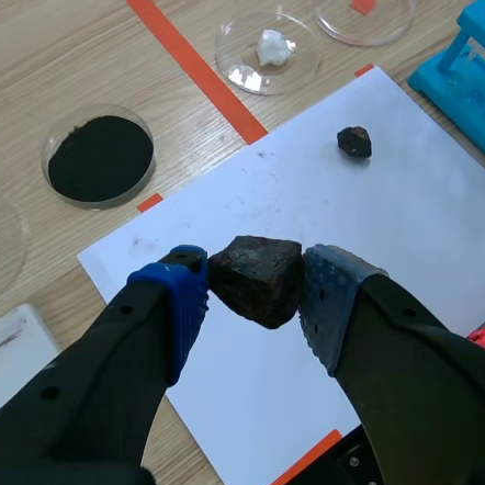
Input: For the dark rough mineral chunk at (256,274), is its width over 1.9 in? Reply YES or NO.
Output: NO
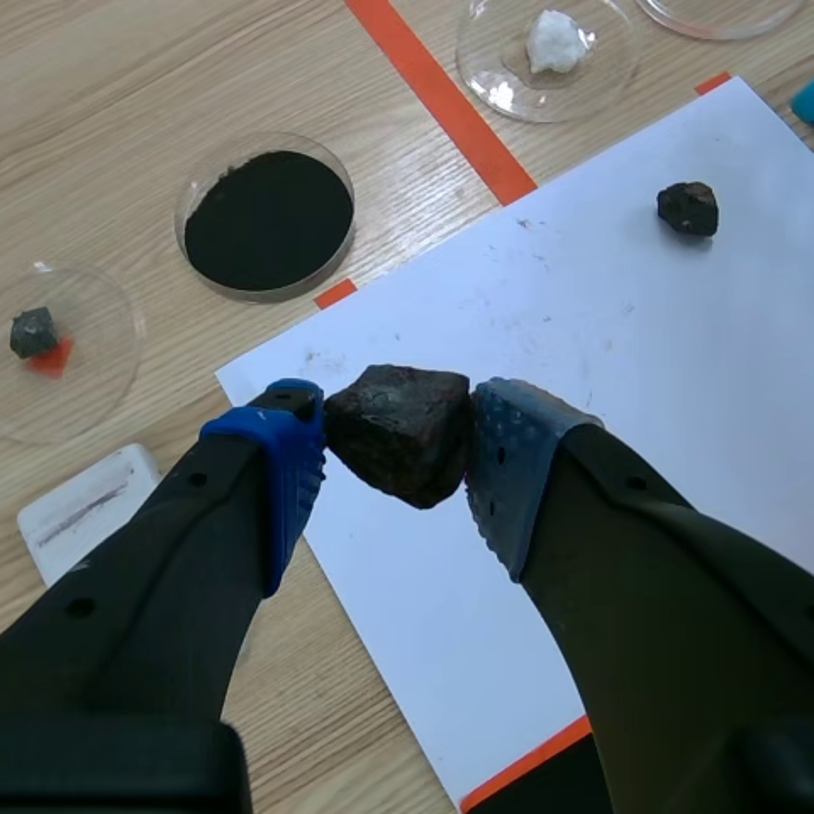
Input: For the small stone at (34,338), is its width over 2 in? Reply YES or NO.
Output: NO
